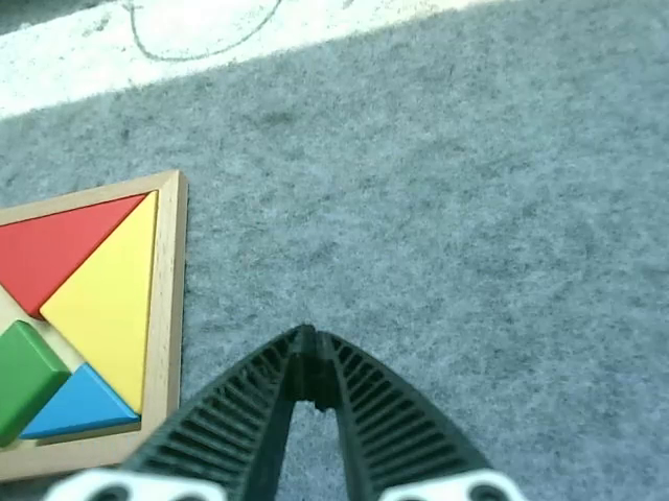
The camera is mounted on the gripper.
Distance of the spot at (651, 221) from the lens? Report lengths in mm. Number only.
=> 162
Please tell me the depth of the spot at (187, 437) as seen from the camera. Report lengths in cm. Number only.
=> 9
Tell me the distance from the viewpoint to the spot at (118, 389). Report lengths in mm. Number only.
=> 170
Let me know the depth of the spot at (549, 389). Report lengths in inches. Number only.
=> 6
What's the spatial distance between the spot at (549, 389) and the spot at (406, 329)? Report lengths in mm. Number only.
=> 49
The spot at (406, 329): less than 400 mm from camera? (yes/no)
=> yes
